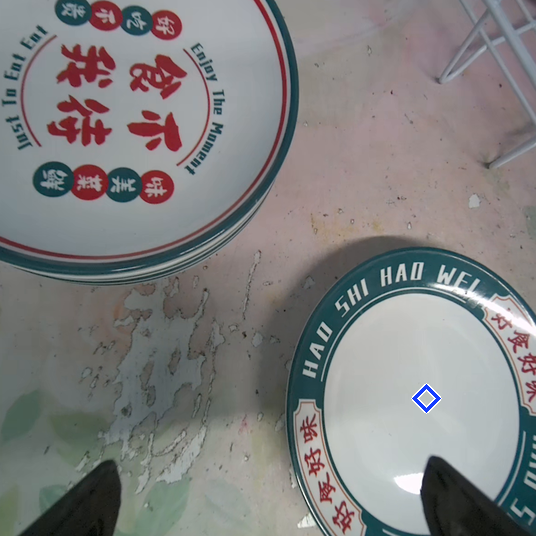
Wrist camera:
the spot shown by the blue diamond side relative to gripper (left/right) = Right
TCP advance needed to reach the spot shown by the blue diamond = 3.5in
